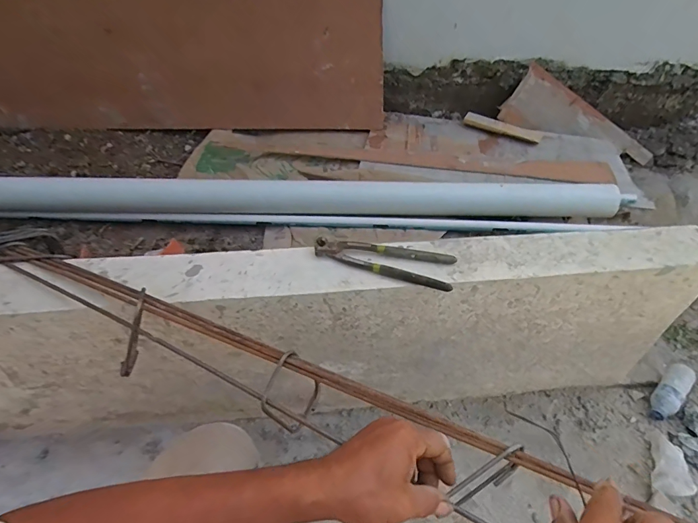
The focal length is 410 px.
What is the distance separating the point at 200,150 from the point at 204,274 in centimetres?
76.5

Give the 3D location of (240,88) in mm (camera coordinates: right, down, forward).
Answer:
(-331, -539, 1307)

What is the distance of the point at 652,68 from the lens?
1.212 metres

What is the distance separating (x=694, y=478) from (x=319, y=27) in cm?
145.1

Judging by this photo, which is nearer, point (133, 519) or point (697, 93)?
point (133, 519)

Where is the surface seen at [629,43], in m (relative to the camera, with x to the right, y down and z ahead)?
(0.871, -0.676, 1.179)

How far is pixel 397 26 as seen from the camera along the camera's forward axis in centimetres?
119.4

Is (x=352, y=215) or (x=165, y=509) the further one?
(x=352, y=215)

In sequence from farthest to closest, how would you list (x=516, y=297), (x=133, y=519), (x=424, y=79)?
(x=424, y=79)
(x=516, y=297)
(x=133, y=519)

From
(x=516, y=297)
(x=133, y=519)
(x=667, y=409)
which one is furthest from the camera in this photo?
(x=667, y=409)

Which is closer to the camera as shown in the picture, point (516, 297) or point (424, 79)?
point (516, 297)

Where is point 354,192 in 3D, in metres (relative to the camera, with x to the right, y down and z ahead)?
(0.019, -0.178, 1.049)

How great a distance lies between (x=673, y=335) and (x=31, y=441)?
155.1 cm

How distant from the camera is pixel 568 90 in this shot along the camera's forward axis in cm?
125.5

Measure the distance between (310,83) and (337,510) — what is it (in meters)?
1.201

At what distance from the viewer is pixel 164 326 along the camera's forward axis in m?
0.639

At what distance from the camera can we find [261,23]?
111.3cm

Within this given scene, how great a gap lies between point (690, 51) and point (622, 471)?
1.263 meters

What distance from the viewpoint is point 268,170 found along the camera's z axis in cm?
120.2

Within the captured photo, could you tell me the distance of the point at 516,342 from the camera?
2.468ft

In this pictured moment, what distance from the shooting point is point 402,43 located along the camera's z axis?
1232mm

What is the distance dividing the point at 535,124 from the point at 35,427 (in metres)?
1.525

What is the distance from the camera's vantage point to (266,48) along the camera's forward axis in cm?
118.4
